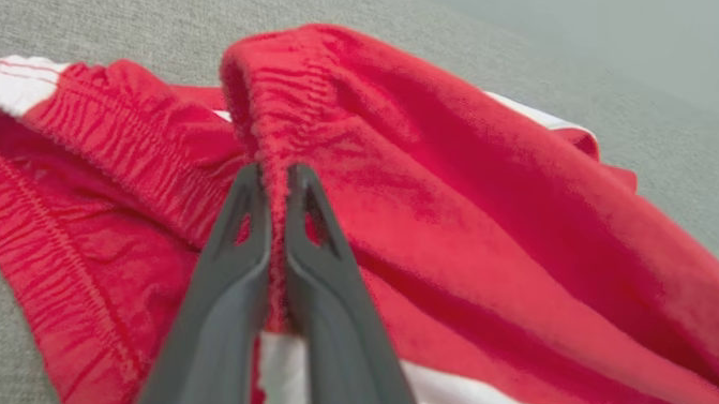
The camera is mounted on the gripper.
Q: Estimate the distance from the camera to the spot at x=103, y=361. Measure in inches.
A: About 4.4 inches.
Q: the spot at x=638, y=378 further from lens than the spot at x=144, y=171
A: Yes.
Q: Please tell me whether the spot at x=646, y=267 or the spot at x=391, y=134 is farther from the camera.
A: The spot at x=646, y=267.
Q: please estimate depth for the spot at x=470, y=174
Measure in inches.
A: About 5.6 inches.
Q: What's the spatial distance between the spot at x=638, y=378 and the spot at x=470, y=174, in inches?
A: About 2.7 inches.
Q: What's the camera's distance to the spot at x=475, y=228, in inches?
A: About 5.6 inches.
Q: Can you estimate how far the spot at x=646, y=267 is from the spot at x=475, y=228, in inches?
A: About 1.9 inches.
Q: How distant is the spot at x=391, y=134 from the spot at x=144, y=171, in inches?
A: About 2.5 inches.
